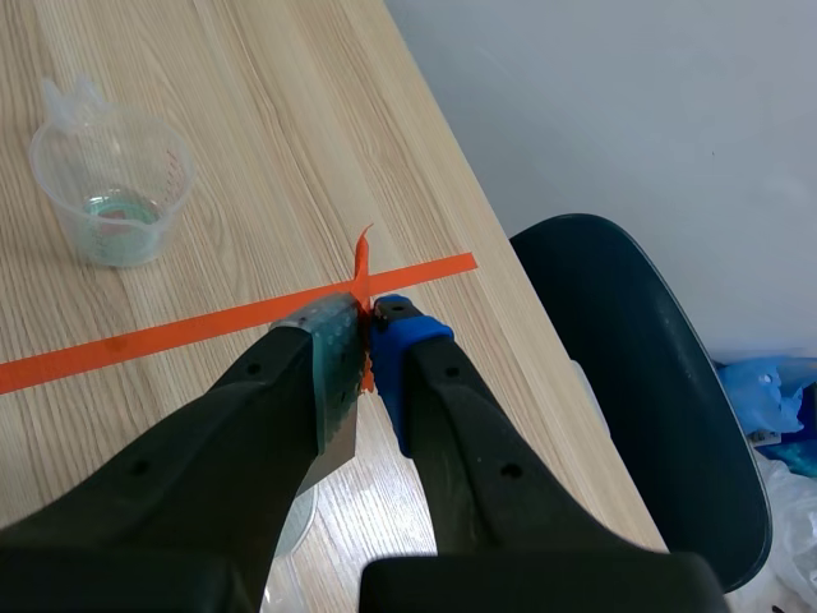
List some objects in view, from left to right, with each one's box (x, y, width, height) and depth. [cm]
- clear plastic measuring cup: [29, 77, 165, 190]; 40.0 cm
- blue plastic bag: [719, 358, 98, 76]; 160.2 cm
- clear plastic bag: [754, 453, 63, 157]; 165.2 cm

